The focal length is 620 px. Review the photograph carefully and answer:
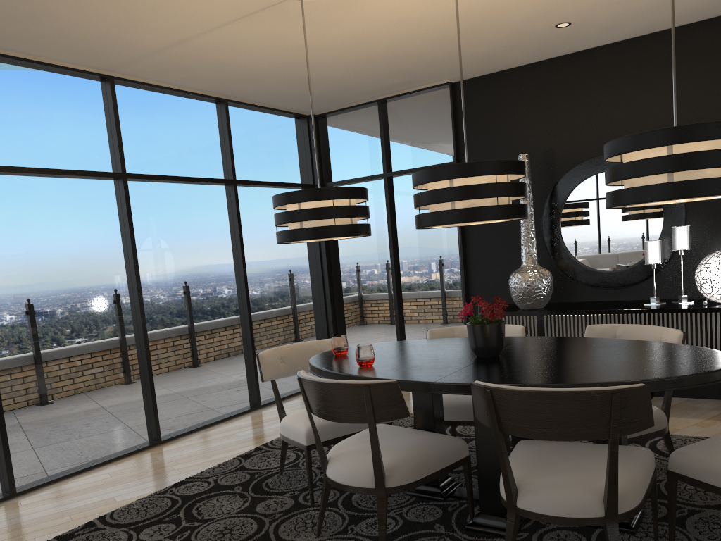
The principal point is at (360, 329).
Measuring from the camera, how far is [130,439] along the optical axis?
4626 millimetres

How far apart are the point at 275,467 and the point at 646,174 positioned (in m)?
2.73

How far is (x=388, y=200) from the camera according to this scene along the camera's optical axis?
5.93 m

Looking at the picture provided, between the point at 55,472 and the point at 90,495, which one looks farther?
the point at 55,472

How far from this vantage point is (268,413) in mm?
5458

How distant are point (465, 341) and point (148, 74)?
119 inches

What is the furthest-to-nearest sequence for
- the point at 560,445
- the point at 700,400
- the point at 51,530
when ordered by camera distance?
the point at 700,400
the point at 51,530
the point at 560,445

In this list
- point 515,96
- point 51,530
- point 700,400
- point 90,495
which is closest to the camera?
point 51,530

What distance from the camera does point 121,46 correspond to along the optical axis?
12.8 feet

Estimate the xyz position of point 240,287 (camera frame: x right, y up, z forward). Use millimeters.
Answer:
(-1070, 377, 5541)

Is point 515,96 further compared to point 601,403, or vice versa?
point 515,96

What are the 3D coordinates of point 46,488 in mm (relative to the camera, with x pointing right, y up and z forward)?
(-2027, -1023, 4016)

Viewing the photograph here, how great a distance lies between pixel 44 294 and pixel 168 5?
1987 millimetres

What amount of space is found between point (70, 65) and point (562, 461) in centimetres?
400

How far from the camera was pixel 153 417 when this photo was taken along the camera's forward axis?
15.6 feet

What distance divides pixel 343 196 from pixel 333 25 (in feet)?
4.38

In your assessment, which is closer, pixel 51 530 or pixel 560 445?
pixel 560 445

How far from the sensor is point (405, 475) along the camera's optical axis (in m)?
2.68

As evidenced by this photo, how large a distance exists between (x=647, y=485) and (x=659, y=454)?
1378 mm

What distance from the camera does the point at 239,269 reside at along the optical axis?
217 inches

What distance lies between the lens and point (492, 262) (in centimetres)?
551

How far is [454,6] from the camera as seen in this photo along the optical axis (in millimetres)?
3730

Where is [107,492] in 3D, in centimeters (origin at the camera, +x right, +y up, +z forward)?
(-157, -100, 385)
